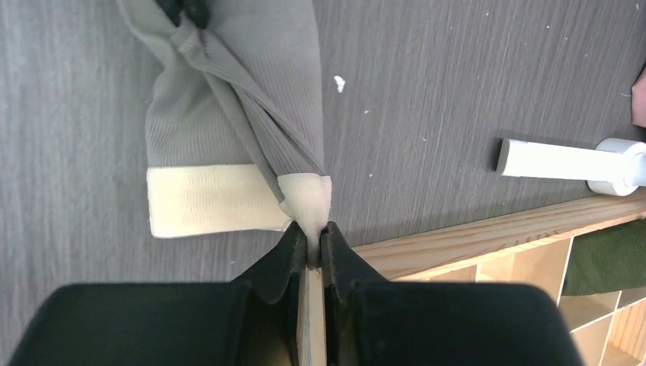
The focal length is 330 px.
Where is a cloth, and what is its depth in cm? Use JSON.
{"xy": [234, 117], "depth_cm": 15.9}
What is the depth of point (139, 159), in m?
0.174
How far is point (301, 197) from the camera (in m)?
0.128
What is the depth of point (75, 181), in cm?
16.4
